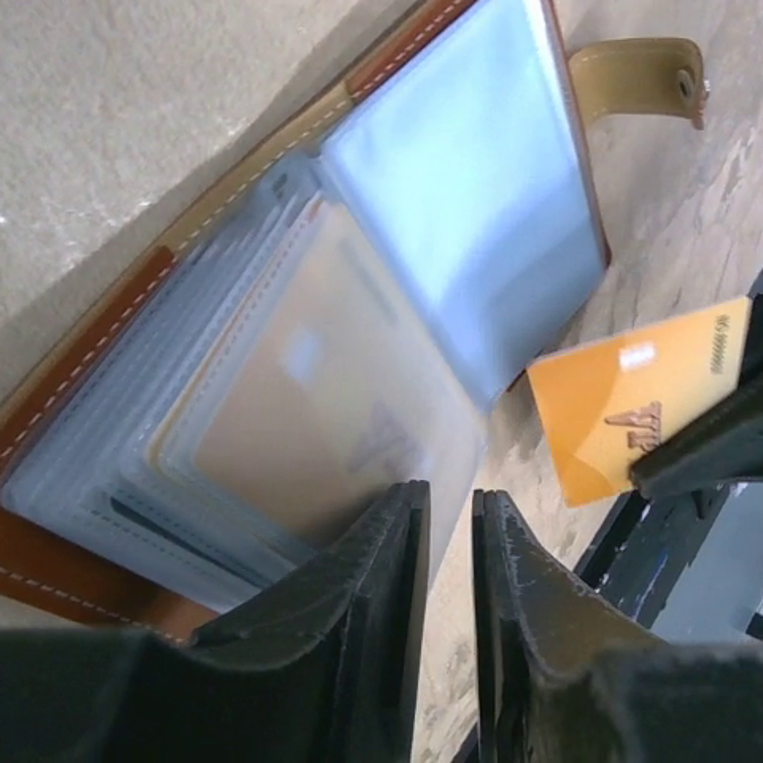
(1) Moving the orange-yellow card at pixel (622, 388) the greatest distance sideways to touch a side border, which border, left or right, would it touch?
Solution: left
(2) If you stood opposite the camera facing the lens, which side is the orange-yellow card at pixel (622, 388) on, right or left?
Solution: left
